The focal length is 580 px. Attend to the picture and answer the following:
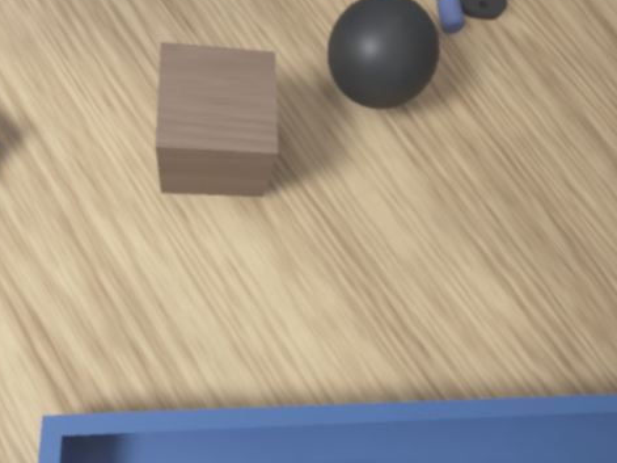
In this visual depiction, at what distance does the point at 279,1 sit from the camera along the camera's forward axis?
0.229 m

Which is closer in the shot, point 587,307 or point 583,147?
point 587,307

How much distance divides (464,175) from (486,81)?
0.147ft

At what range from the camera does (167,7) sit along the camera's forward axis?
218 mm

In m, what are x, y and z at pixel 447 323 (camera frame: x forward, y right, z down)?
(0.200, 0.048, 0.032)

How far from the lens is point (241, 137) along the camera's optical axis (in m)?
0.168

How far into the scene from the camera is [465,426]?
187 mm

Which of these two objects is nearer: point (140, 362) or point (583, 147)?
point (140, 362)

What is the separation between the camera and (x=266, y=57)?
7.03 inches

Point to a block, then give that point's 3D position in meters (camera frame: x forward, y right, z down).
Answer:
(215,120), at (0.168, -0.027, -0.033)

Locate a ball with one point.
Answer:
[383, 50]

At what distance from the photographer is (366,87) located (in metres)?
0.196

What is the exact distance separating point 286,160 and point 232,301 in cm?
5.5

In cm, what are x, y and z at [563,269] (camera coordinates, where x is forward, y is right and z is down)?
(21.6, 9.5, 1.4)

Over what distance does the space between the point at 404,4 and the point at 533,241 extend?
9.9 centimetres

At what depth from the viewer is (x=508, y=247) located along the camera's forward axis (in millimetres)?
214

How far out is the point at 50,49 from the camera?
0.203 m

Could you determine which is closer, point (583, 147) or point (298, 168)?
point (298, 168)

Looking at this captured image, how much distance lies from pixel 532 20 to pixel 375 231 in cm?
12.7
